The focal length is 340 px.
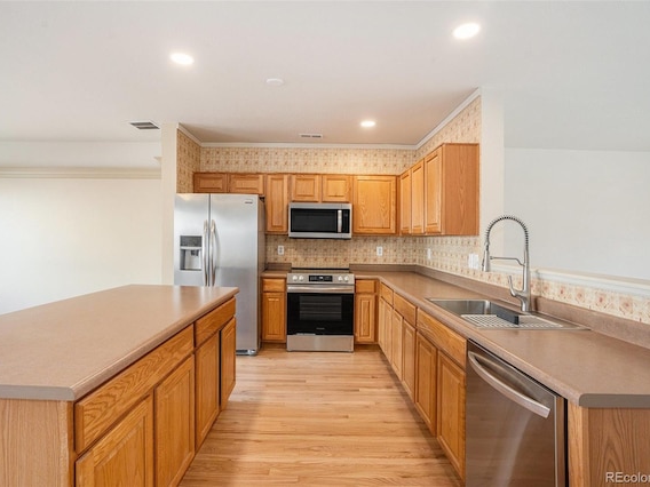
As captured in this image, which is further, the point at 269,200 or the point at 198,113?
the point at 269,200

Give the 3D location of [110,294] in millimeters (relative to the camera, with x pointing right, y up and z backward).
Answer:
(-1426, -337, -2179)

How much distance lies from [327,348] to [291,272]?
0.96 meters

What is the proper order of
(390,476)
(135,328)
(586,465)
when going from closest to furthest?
(586,465), (135,328), (390,476)

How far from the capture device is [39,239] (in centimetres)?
453

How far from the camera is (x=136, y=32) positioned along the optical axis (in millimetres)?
2003

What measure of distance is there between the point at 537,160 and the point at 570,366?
14.6 feet

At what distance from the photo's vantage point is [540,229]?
15.4 ft

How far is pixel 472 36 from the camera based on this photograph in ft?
6.73

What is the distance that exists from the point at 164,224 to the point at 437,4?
10.4 feet

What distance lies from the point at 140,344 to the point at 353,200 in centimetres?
333

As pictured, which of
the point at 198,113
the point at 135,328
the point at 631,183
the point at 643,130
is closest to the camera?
the point at 135,328

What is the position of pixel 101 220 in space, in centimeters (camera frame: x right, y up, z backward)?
(-310, 32, -453)

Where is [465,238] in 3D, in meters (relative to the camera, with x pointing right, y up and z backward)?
(1.27, 0.05, -3.10)

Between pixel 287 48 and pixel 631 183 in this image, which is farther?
pixel 631 183

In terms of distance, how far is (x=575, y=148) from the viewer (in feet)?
15.4

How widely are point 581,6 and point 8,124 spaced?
5.29 metres

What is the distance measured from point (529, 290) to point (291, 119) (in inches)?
104

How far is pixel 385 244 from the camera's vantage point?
177 inches

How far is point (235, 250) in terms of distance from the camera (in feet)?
11.9

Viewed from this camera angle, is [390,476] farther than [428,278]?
No

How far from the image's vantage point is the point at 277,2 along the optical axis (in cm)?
176

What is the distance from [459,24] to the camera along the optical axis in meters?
1.94
